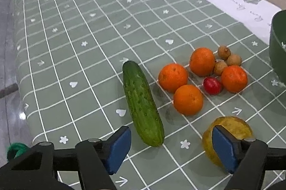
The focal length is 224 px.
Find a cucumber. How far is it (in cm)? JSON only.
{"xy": [142, 103], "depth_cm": 29.9}
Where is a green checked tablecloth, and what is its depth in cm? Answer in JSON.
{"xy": [97, 21], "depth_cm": 48.0}
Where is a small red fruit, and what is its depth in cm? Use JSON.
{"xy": [212, 86], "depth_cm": 34.1}
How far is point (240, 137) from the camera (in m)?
0.242
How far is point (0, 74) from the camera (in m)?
0.924
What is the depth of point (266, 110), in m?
0.331
